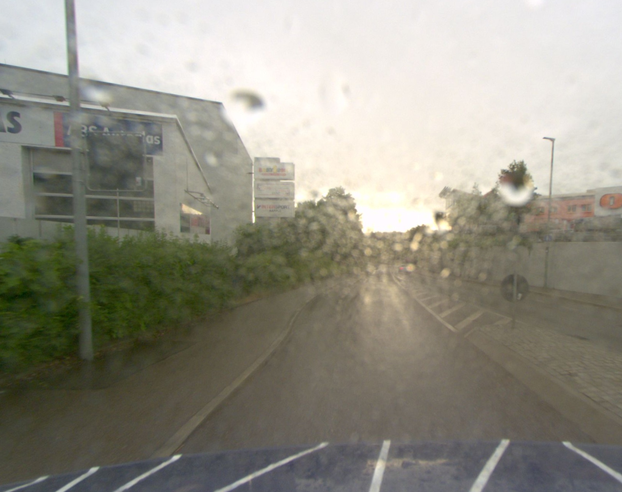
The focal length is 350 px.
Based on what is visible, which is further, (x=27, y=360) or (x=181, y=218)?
(x=181, y=218)

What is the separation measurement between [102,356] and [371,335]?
16.7 ft

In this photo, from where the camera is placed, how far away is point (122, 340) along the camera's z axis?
6.93 meters

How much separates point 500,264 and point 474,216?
42.4 feet

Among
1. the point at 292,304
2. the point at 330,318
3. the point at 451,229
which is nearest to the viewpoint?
the point at 330,318

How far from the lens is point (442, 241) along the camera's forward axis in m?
50.0

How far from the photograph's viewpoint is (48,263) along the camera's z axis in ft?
19.2

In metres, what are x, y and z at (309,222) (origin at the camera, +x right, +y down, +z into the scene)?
(0.29, -2.62, 42.00)

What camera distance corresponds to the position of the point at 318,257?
34191mm

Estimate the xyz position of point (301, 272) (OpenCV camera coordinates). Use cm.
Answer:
(-33, 178, 2385)

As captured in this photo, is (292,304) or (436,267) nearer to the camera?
(292,304)

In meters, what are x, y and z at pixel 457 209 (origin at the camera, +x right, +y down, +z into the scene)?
(19.05, -4.77, 42.40)

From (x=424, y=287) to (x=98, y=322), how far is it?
61.1 feet

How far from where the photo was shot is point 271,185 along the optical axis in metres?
28.6

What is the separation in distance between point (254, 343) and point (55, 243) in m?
3.85

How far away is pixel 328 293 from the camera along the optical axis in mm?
18925

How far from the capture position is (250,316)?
11.1 m

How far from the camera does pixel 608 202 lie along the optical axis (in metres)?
39.2

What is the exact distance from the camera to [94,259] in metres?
6.61

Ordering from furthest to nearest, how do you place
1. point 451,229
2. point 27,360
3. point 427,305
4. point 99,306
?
point 451,229 → point 427,305 → point 99,306 → point 27,360

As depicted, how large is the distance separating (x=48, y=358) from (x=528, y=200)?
27436 millimetres

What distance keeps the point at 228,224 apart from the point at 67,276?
78.5ft

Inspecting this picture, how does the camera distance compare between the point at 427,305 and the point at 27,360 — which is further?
the point at 427,305
